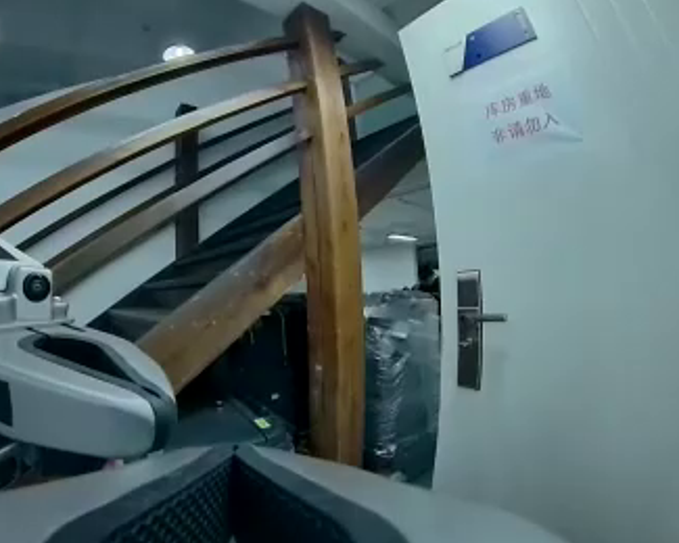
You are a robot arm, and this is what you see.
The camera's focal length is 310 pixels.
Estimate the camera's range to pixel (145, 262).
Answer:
196.9 cm or so.
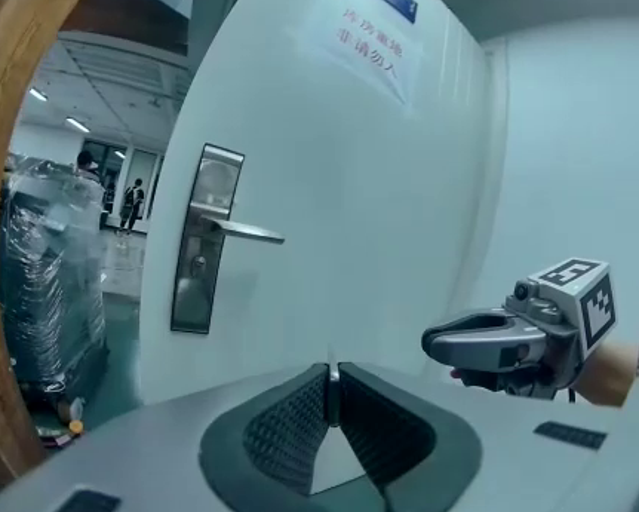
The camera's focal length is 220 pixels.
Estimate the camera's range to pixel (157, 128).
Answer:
301.5 cm or so.
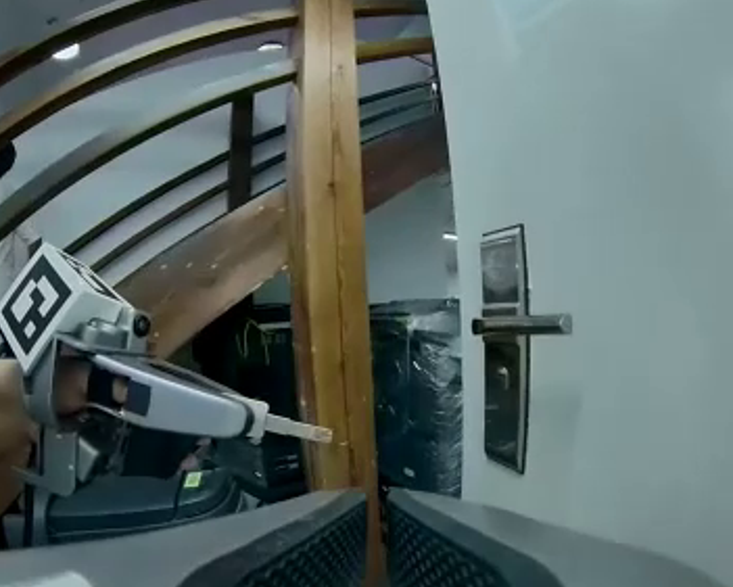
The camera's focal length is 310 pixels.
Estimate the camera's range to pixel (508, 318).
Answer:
37.0 cm or so.
